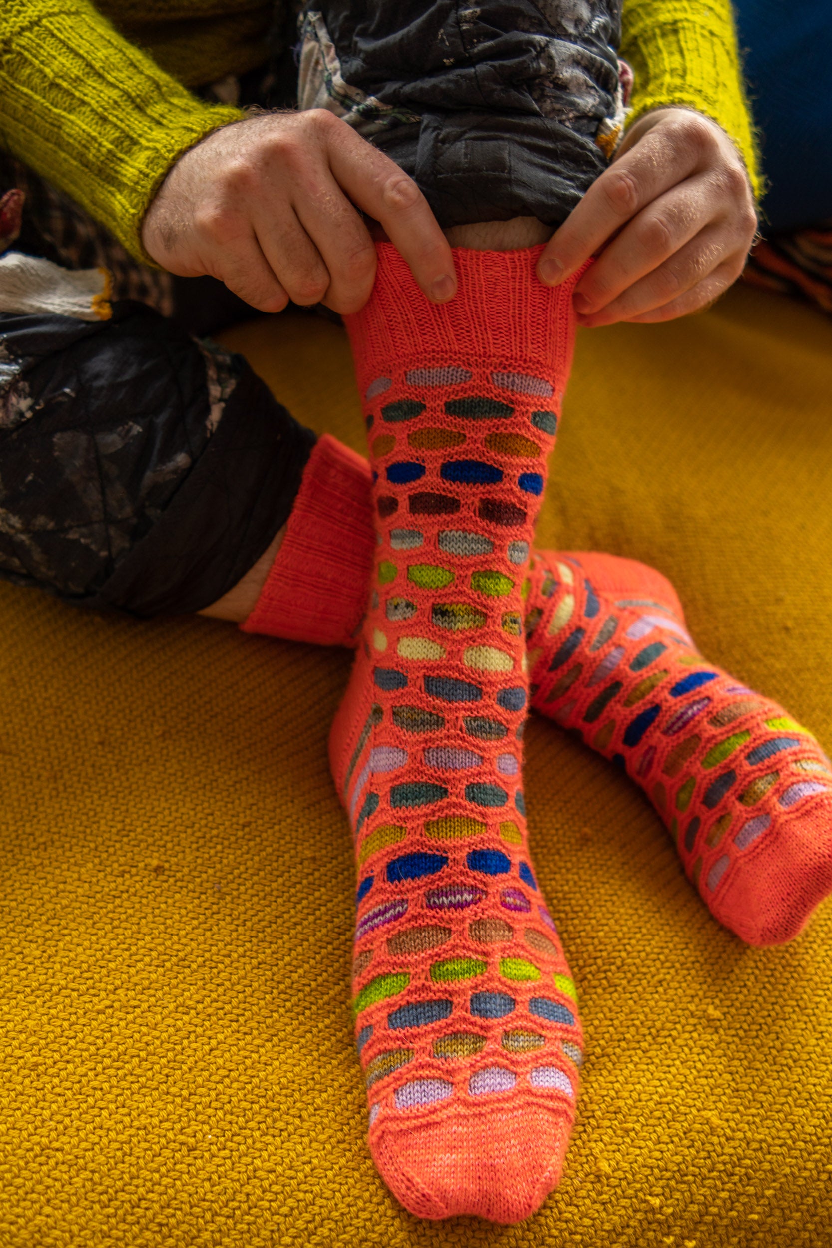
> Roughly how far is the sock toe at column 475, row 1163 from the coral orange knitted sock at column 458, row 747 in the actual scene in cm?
About 16.0cm
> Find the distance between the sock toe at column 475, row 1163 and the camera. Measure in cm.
About 44.6cm
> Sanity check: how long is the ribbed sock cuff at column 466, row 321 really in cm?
About 9.5cm
